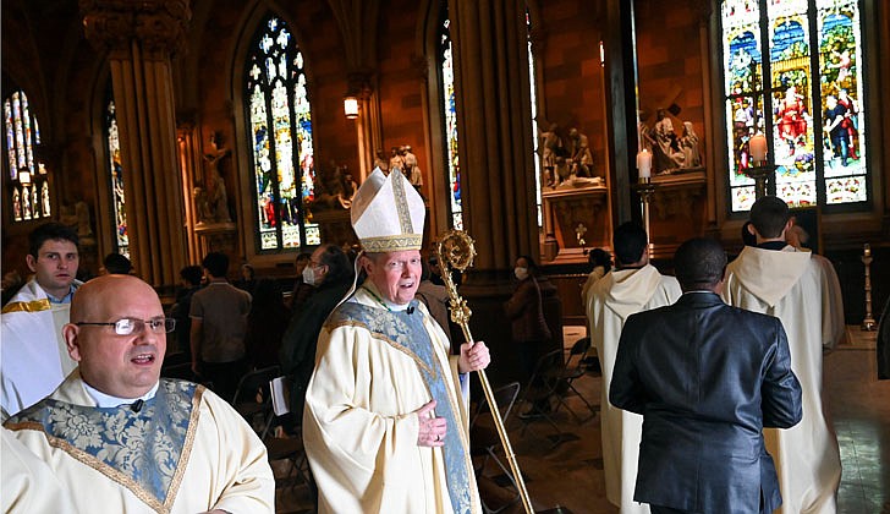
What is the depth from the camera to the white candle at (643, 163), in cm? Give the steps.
Opposite edges: (644, 148), (643, 179)
True size across the line of sight ≈ 28.4 cm
Size in the image = √((644 − 643)² + (179 − 148)²) = 31 px
Focal length ≈ 720 px
Depth = focal length × true size ÷ size in the image = 720 × 28.4 ÷ 31 = 659.6 cm
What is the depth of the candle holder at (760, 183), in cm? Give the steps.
Opposite edges: (756, 164), (767, 195)
True size across the line of sight ≈ 27.7 cm
Size in the image = √((767 − 756)² + (195 − 164)²) = 33 px
Depth = focal length × true size ÷ size in the image = 720 × 27.7 ÷ 33 = 604.4 cm
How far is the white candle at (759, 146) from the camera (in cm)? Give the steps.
Opposite edges: (757, 133), (759, 164)
True size across the line of sight ≈ 26.6 cm
Size in the image = √((759 − 757)² + (164 − 133)²) = 31 px
Depth = focal length × true size ÷ size in the image = 720 × 26.6 ÷ 31 = 617.8 cm
